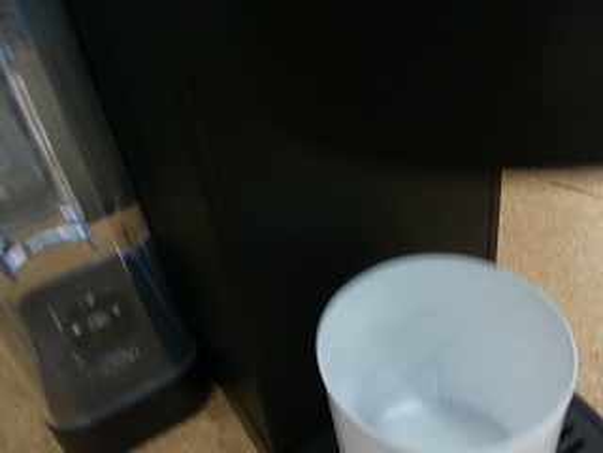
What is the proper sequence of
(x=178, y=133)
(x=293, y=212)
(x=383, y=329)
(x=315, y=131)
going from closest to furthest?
(x=315, y=131)
(x=178, y=133)
(x=293, y=212)
(x=383, y=329)

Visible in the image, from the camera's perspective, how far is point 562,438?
0.228 m

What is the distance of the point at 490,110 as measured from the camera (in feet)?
0.242

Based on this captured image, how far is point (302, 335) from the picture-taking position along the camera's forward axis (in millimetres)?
205

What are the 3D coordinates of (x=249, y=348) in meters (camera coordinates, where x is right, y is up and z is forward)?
(-0.021, -0.042, 0.198)

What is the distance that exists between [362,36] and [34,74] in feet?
0.420

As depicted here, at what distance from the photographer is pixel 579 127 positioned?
0.073m

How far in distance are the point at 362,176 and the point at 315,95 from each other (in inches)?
3.84

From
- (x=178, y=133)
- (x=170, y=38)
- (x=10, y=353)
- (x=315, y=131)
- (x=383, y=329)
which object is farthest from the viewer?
(x=10, y=353)

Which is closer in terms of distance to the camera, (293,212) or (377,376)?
(293,212)

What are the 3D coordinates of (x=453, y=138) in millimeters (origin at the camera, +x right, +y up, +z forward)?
(19, 12, 78)

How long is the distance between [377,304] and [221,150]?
8.2 centimetres

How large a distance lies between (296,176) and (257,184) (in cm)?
1.3

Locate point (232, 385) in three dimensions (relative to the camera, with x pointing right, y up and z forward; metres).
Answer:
(-0.034, -0.070, 0.253)

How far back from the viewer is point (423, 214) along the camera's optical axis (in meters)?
0.206

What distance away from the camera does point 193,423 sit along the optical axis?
0.291 meters

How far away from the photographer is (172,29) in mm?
121

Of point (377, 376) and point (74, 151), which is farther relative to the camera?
point (377, 376)

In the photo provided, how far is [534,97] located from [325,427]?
19.6cm

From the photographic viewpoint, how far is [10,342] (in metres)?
0.234

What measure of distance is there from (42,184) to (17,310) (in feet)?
0.233

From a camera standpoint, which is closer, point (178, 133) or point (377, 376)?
point (178, 133)

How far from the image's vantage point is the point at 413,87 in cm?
7.5
